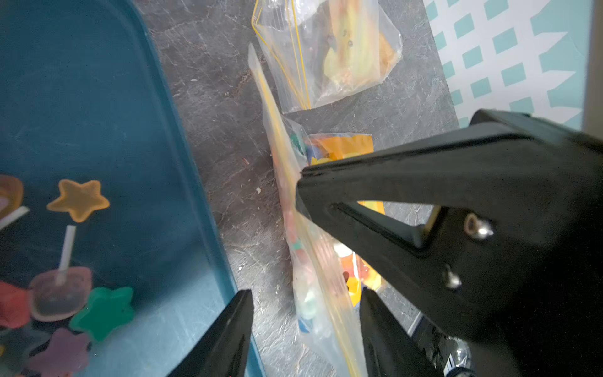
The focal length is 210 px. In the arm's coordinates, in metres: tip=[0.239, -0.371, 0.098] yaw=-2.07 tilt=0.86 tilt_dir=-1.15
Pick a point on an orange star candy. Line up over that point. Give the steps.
Orange star candy: pixel (80, 199)
Going straight down, the gripper lands at: (241, 268)
Error right in the image ≈ -0.092 m
Error up in the image ≈ 0.044 m
Image right, in the arm's axes = (cos(yaw), sin(yaw)) = (cos(-2.07), sin(-2.07)) = (-0.479, -0.878)
Image up, in the arm's axes = (-sin(yaw), cos(yaw)) = (0.878, -0.479)
Move = error right × image right + error up × image up = -0.092 × (-0.479, -0.878) + 0.044 × (0.878, -0.479) = (0.083, 0.060) m
New position = tip + move = (0.239, -0.371) + (0.083, 0.060) = (0.322, -0.311) m
Distance to move = √(0.083² + 0.060²) = 0.102 m
Already lined up (within 0.02 m)? 0.102 ≥ 0.02, so no
